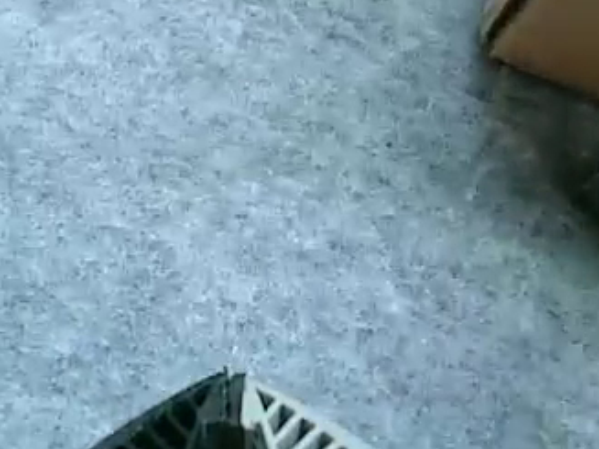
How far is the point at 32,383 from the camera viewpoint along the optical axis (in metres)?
0.144

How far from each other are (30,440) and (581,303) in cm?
11.2

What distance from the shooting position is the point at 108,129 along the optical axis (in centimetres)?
16.3

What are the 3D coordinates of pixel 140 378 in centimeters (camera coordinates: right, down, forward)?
(-2.9, 2.8, 14.9)

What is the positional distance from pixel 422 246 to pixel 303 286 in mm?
27

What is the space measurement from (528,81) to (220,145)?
0.072 metres

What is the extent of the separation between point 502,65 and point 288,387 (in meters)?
0.088

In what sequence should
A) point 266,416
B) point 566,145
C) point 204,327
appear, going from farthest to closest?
point 566,145, point 204,327, point 266,416

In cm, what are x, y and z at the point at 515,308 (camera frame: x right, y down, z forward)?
(4.4, 1.7, 16.9)

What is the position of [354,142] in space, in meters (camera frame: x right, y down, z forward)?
(0.011, -0.017, 0.173)

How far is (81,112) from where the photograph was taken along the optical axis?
0.163m

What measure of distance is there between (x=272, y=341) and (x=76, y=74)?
66mm

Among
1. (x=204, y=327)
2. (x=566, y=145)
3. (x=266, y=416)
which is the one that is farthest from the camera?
(x=566, y=145)

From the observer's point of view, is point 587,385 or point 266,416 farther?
point 587,385

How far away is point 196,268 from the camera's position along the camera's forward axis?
158 millimetres

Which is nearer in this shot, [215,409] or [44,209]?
[215,409]

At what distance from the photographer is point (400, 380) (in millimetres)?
159

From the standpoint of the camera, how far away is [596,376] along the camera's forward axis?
0.168 meters

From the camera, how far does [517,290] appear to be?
17.1 centimetres

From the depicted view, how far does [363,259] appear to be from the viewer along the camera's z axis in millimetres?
166

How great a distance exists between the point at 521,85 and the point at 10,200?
0.367 feet

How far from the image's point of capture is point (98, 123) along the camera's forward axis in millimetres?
163
